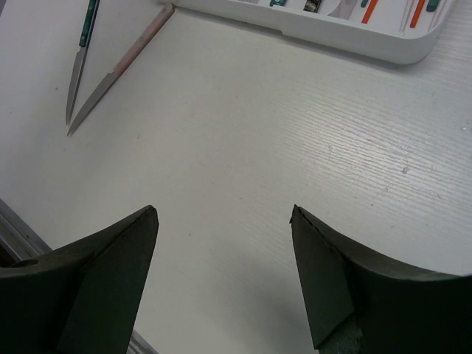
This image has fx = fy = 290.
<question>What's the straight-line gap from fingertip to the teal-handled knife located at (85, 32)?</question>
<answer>42.6 centimeters</answer>
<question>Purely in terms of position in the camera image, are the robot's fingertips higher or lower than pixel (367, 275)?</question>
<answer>higher</answer>
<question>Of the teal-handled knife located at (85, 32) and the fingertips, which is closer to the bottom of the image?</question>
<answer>the fingertips</answer>
